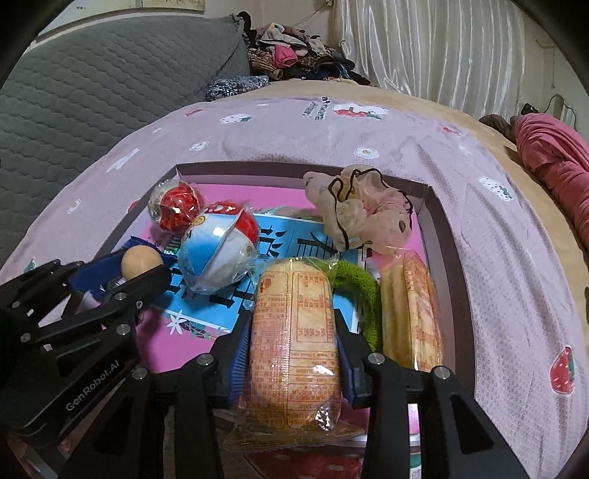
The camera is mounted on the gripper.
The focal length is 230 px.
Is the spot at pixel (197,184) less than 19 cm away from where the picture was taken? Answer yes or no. no
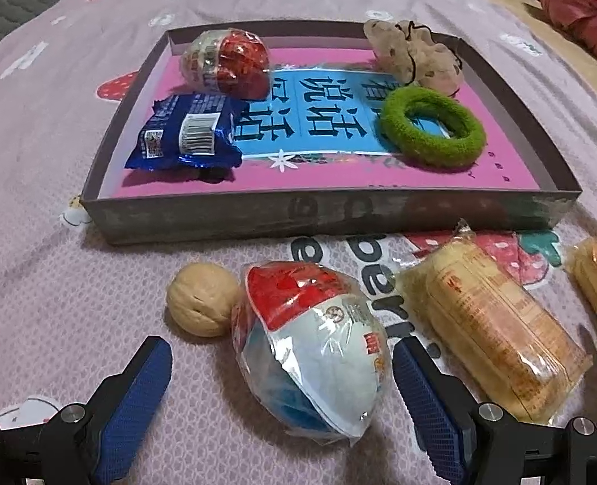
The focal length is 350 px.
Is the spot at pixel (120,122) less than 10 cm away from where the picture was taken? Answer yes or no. no
